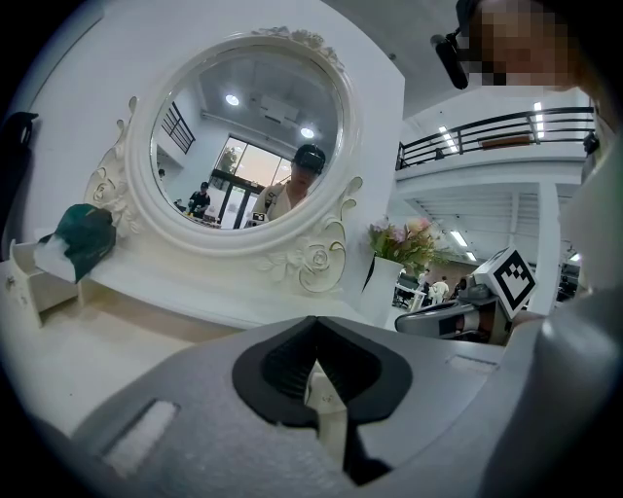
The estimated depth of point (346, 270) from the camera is 39 cm.
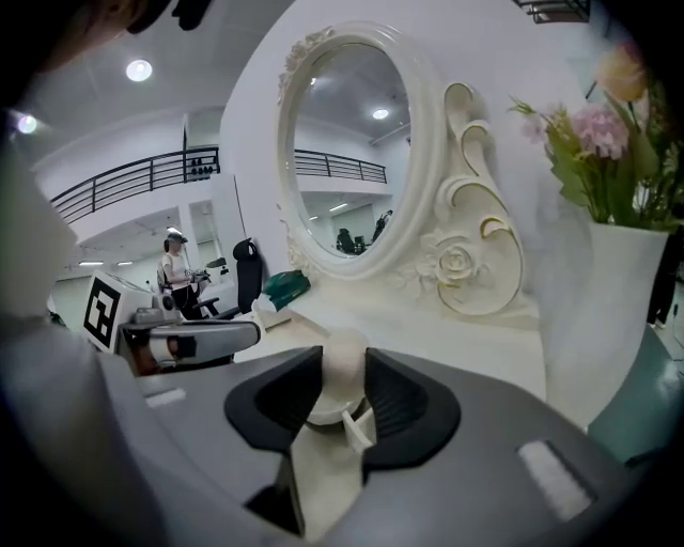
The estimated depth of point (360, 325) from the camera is 28 cm.
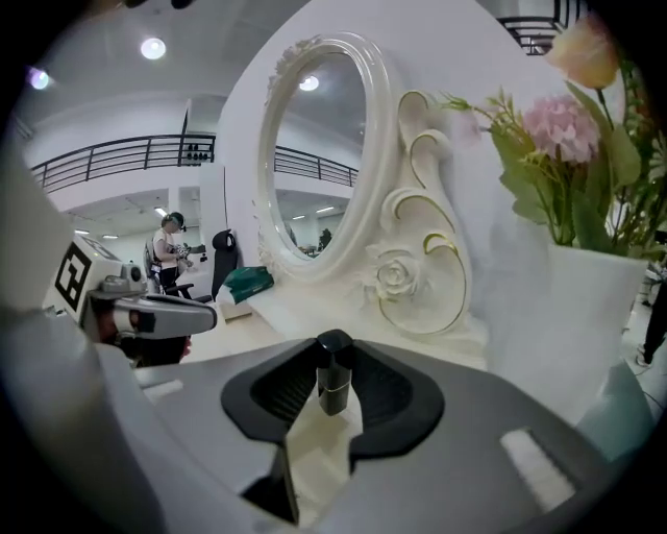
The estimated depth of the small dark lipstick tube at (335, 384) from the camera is 10 cm.
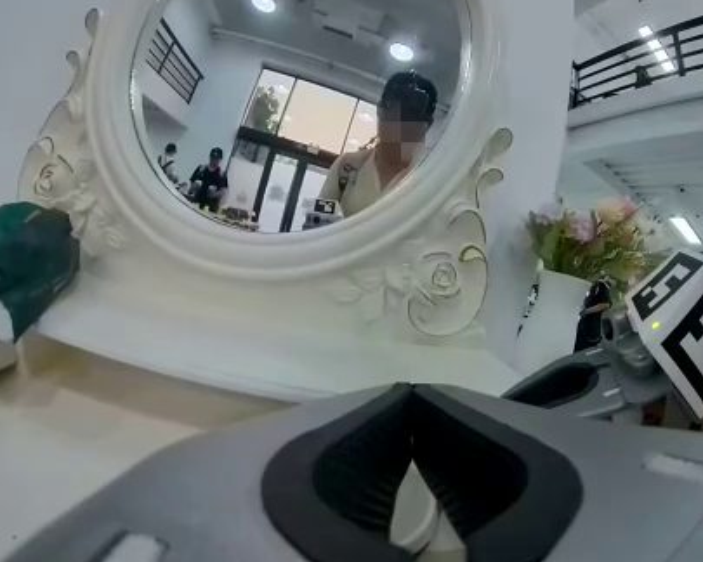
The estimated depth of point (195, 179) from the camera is 30 cm.
